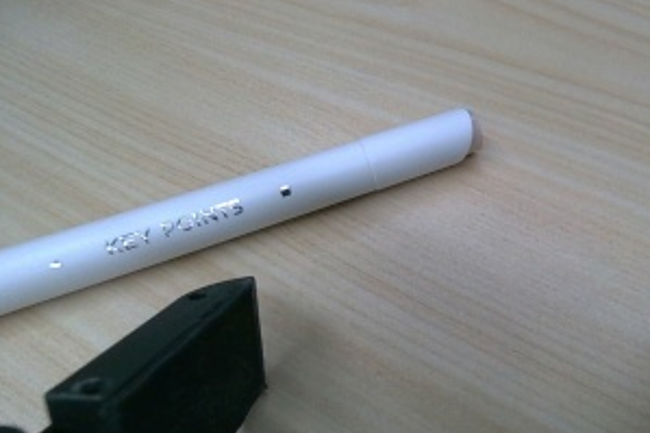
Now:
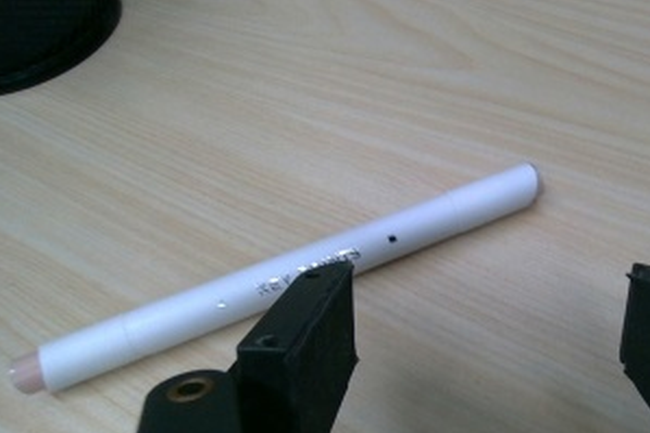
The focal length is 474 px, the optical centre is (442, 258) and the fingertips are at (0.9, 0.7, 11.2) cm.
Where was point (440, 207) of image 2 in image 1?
[349, 157]
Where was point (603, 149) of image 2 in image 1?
[561, 100]
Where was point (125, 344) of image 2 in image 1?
out of view
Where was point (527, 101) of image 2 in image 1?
[476, 43]
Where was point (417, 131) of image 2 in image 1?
[343, 72]
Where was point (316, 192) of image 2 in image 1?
[212, 138]
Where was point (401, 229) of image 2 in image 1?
[297, 181]
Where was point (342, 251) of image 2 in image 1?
[221, 204]
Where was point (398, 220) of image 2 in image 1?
[295, 170]
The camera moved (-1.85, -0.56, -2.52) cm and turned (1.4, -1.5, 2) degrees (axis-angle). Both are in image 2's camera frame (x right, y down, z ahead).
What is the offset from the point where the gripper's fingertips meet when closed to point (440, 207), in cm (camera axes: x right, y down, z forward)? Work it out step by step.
Match in image 1: (349, 157)
Lens distortion: small
With the camera's turn undone = (349, 157) rotated by (-1.4, 1.5, -2) degrees = (359, 173)
Shift in x = 359 - 440 = -81 px
Pixels from centre = 359 - 442 = -83 px
Depth = (focal length * move right - pixels from centre * move ahead) / shift = (474 * (-1.85) - (-83) * (-2.52)) / (-81) = (-876.9 - 209.16) / (-81) = -1086.06 / (-81) = 13.4 cm
Right of the camera = (x - centre x) * depth / focal length = (440 - 442) * 13.4 / 474 = -0.1 cm
Down from the camera = (y - centre y) * depth / focal length = (207 - 258) * 13.4 / 474 = -1.4 cm
From the fingertips = (right, down, depth) - fingertips = (-0.1, -1.4, 13.4) - (0.9, 0.7, 11.2) = (-1.0, -2.1, 2.2) cm
Between the fingers? no
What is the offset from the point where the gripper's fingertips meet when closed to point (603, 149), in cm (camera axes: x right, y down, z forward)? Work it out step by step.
Match in image 1: (561, 100)
Lens distortion: small
With the camera's turn undone = (561, 100) rotated by (-1.4, 1.5, -2) degrees = (568, 107)
Shift in y = 107 - 149 = -42 px
Pixels from centre = 107 - 258 = -151 px
Depth = (focal length * move down - pixels from centre * move ahead) / shift = (474 * (-0.56) - (-151) * (-2.52)) / (-42) = (-265.44 - 380.52) / (-42) = -645.96 / (-42) = 15.4 cm
Right of the camera = (x - centre x) * depth / focal length = (603 - 442) * 15.4 / 474 = 5.2 cm
Down from the camera = (y - centre y) * depth / focal length = (149 - 258) * 15.4 / 474 = -3.5 cm
From the fingertips = (right, down, depth) - fingertips = (5.2, -3.5, 15.4) - (0.9, 0.7, 11.2) = (4.3, -4.2, 4.2) cm
Between the fingers? no
